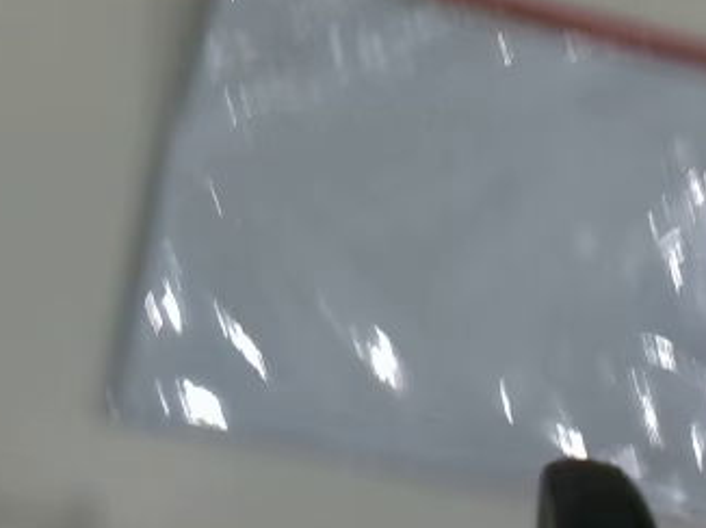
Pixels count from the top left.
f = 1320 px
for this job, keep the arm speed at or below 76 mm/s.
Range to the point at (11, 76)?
about 22.1 in
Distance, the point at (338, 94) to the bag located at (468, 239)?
about 3.5 in
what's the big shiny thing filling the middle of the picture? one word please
bag
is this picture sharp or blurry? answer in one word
blurry
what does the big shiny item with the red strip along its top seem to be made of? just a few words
thin, shiny plastic
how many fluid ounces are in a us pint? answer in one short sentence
there are 16 us fluid ounces in a us pint.
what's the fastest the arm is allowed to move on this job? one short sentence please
the arm can move at up to 76 mm/s.
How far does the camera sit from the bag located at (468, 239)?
about 24.0 in
